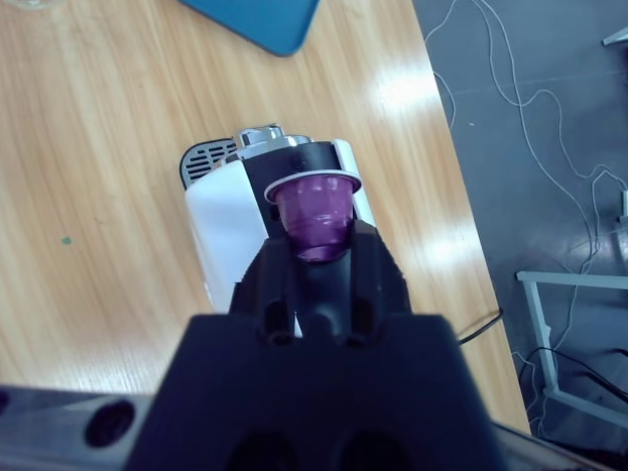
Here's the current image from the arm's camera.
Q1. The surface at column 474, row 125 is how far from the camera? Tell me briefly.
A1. The depth is 158 cm.

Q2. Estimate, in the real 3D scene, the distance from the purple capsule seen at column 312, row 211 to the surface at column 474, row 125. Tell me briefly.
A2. About 180 cm.

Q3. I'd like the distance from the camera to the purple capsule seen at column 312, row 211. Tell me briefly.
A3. It's about 11 cm away.

